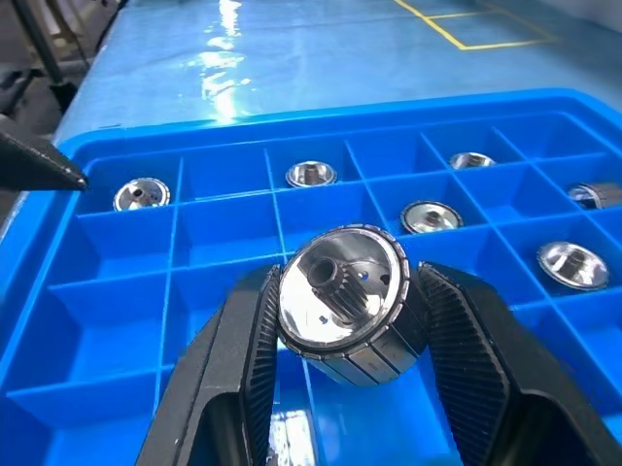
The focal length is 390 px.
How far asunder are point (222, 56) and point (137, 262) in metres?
0.36

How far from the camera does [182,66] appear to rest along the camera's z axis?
473mm

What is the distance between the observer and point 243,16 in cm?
60.8

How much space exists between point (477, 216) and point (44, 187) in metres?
0.20

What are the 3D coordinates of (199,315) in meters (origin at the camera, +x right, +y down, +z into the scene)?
(-0.055, 0.042, 0.198)

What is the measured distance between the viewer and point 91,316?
185mm

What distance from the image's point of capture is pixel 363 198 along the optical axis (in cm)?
23.1

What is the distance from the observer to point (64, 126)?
380 mm

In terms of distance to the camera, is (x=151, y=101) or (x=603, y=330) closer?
(x=603, y=330)

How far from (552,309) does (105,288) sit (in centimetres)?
19.7

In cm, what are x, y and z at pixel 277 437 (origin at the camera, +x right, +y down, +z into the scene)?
(-1.2, 8.3, 15.6)

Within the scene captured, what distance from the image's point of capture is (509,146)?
0.847 feet

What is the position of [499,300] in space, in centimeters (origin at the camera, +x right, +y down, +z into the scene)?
(3.7, 1.3, 7.4)

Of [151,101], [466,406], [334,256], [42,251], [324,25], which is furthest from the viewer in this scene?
[324,25]

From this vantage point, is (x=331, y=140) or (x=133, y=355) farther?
(x=331, y=140)

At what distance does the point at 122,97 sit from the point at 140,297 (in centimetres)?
31.9

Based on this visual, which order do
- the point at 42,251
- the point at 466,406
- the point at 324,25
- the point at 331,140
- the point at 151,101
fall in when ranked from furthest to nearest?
1. the point at 324,25
2. the point at 151,101
3. the point at 331,140
4. the point at 42,251
5. the point at 466,406

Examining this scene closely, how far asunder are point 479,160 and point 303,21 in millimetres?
440

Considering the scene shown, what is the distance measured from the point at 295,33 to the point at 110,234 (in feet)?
1.47

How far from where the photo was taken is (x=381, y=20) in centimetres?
57.6

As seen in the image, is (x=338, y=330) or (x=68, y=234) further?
(x=68, y=234)

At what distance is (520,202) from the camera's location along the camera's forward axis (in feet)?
0.81

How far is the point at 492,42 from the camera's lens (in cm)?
50.5
